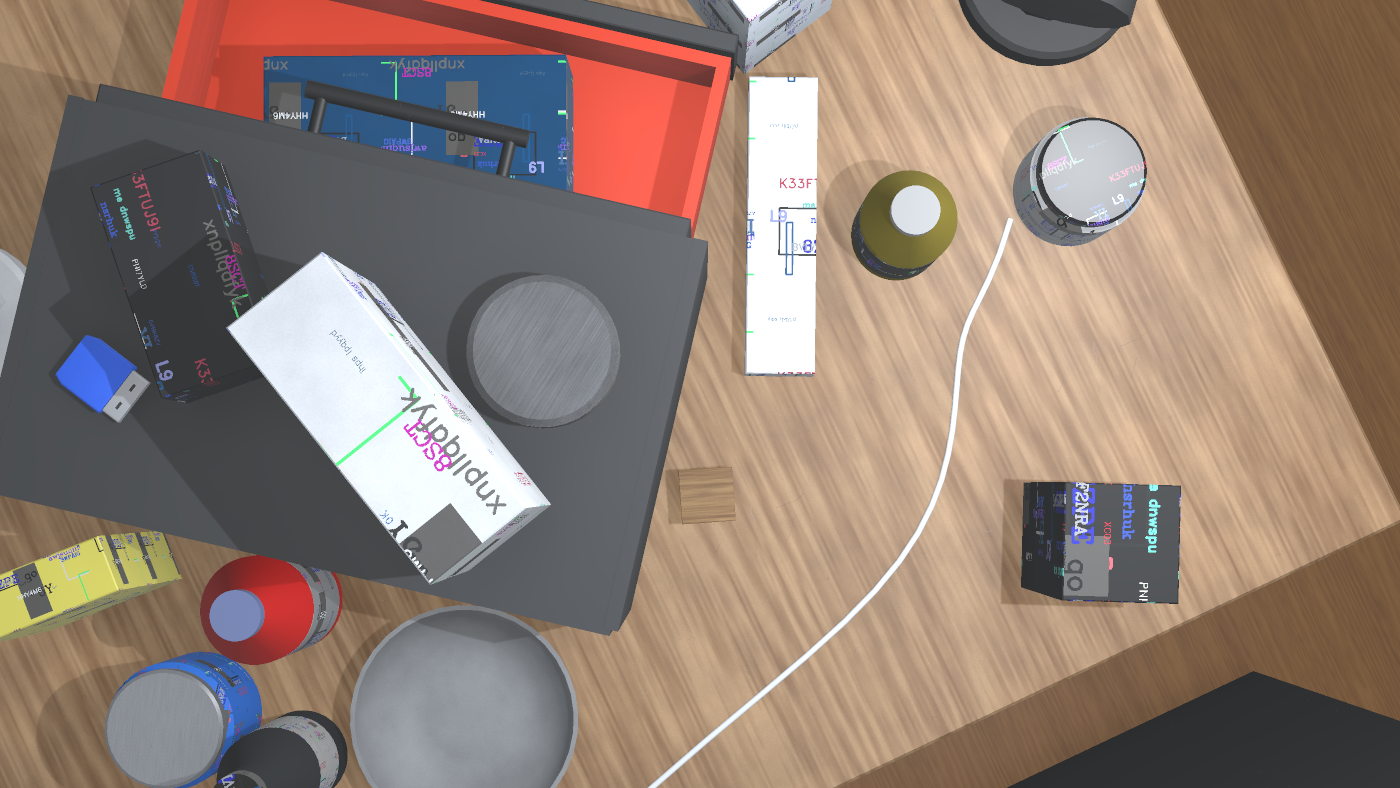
the spot at pixel (351, 505) depth estimate	4.6 ft
the jar seen at (1080, 181) depth (from camera)	5.0 ft
distance from the jar seen at (1080, 181) to the box seen at (781, 226)	0.7 ft
range to the box seen at (781, 226)	5.3 ft
distance from camera to the spot at pixel (162, 265)	4.4 ft
the spot at pixel (421, 438) distance from the spot at pixel (267, 584)	1.0 ft
